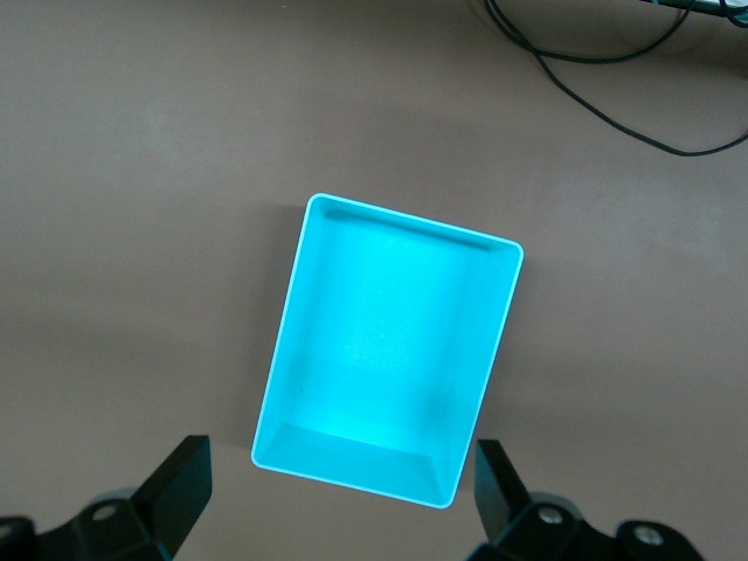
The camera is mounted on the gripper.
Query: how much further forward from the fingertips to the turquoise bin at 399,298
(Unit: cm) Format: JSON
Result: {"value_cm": 43.5}
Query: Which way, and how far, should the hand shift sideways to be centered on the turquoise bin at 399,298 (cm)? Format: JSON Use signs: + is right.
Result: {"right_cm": 4.4}
